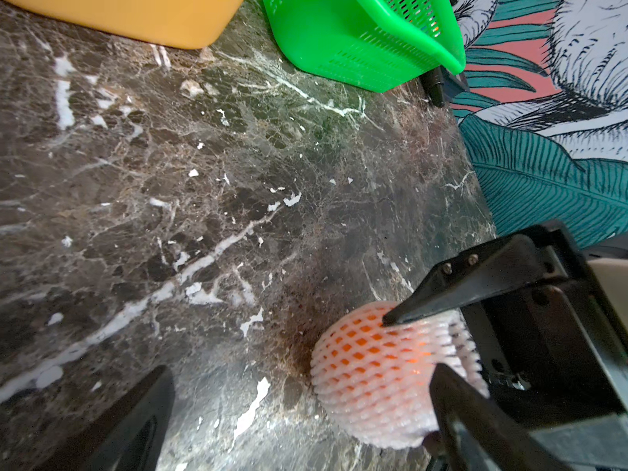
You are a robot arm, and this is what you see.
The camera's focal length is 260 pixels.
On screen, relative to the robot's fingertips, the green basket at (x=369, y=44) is higher.
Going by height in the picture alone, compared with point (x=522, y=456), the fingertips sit higher.
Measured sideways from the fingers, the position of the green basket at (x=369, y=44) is 6.2 centimeters to the right.
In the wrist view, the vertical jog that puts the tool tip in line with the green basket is 11.8 centimeters up.
